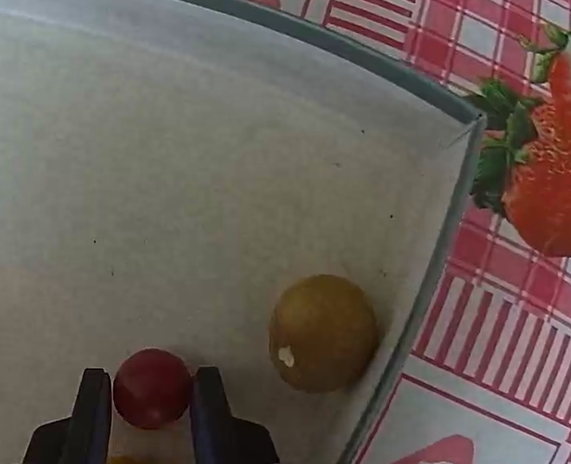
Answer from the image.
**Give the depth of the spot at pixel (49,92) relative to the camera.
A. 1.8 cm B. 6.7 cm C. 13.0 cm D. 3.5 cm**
C.

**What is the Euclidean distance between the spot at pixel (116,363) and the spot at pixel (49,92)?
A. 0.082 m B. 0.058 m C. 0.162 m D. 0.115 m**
A.

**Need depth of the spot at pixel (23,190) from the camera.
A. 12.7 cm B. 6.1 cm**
A.

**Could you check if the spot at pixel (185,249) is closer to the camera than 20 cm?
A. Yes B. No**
A.

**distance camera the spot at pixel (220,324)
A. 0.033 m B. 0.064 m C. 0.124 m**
C.

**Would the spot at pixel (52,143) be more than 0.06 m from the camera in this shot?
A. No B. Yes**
B.

